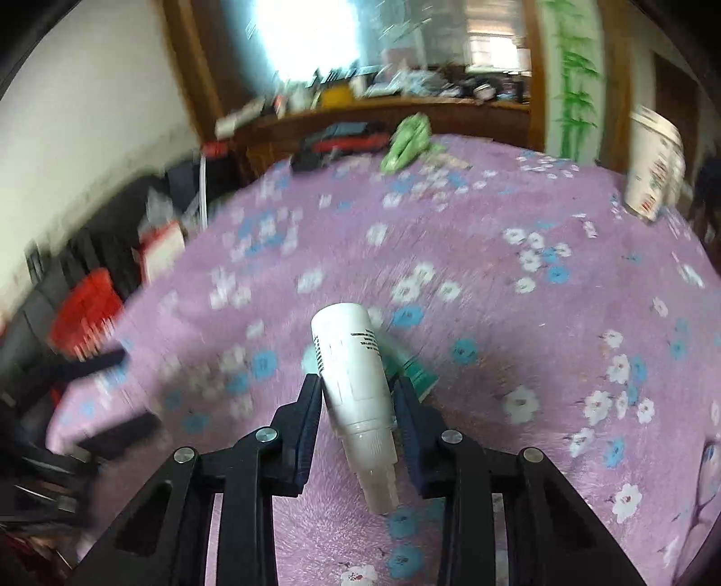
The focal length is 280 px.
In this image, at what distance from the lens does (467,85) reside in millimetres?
468

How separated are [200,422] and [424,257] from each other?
0.246 m

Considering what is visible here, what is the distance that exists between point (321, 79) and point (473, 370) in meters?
1.031

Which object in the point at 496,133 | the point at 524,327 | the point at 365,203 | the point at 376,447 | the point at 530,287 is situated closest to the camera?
the point at 376,447

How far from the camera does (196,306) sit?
0.274 metres

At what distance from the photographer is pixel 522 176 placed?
0.349 metres

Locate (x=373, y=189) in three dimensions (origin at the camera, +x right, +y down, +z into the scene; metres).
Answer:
(0.026, -0.175, 0.370)

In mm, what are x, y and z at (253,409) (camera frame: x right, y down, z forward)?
(-74, 72, 183)

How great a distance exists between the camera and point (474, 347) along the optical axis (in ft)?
0.608

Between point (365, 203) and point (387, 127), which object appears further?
point (387, 127)

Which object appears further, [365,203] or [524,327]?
[365,203]

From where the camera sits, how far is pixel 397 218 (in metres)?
0.307

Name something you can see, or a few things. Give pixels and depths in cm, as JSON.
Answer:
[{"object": "purple flowered tablecloth", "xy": [496, 280], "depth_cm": 22.2}, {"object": "white plastic bottle", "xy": [354, 370], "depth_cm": 11.4}]

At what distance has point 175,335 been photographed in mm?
251

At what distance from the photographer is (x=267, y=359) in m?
0.210

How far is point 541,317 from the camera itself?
187 mm

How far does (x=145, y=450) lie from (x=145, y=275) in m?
0.899

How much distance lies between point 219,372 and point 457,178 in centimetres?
39.6
